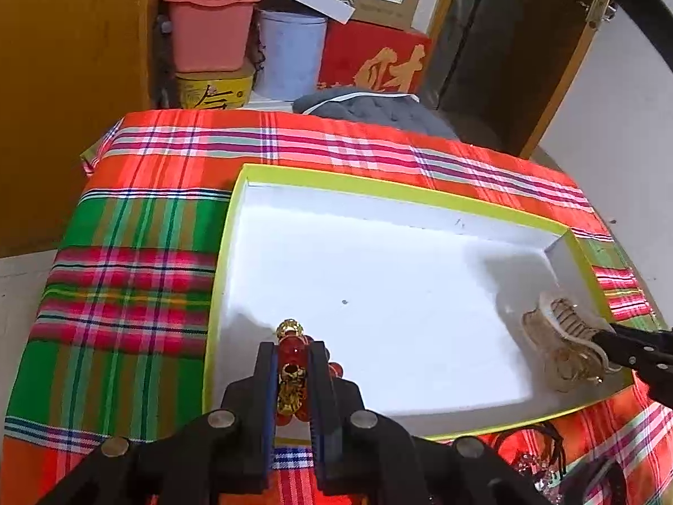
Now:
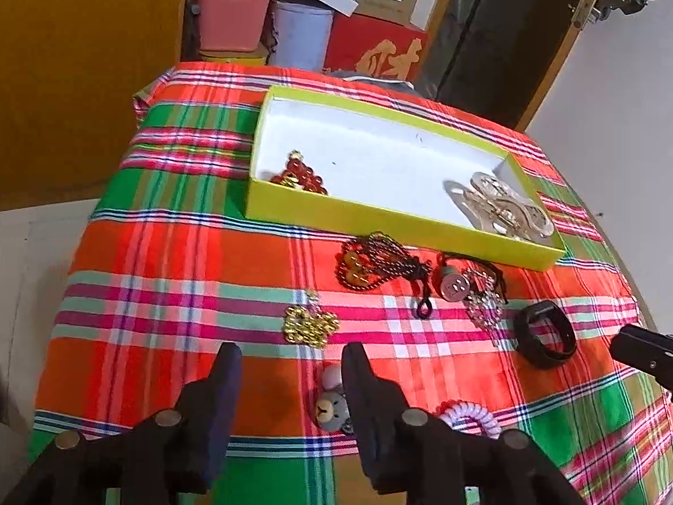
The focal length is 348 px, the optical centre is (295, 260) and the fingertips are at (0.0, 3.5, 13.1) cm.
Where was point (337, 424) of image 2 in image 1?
out of view
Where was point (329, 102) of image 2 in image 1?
[332, 184]
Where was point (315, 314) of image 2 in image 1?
out of view
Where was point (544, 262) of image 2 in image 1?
[608, 398]
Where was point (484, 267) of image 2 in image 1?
[542, 435]
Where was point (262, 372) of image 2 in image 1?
out of view
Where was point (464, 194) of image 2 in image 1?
[523, 318]
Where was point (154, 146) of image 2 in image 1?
[74, 291]
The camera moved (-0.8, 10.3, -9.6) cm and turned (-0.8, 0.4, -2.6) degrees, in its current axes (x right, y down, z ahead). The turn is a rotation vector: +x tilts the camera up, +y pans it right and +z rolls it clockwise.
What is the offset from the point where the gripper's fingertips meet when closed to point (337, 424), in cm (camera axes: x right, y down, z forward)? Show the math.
Same point in image 1: out of view, so can't triangulate
Estimated depth ≈ 14.9 cm
Right of the camera ≈ 2.0 cm
Down from the camera ≈ 7.7 cm
Offset = (right, down, depth) − fingertips = (2.0, 7.7, 14.9) − (0.0, 3.5, 13.1) = (2.0, 4.2, 1.8) cm
Is that point where the fingertips would close? no
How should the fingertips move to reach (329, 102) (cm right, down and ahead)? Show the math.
Same point in image 1: (332, 184)
Lens distortion: too large to triangulate
Estimated depth ≈ 30.9 cm
Right of the camera ≈ 3.3 cm
Down from the camera ≈ -15.3 cm
Offset = (right, down, depth) − fingertips = (3.3, -15.3, 30.9) − (0.0, 3.5, 13.1) = (3.3, -18.8, 17.8) cm
Is that point where the fingertips would close? no
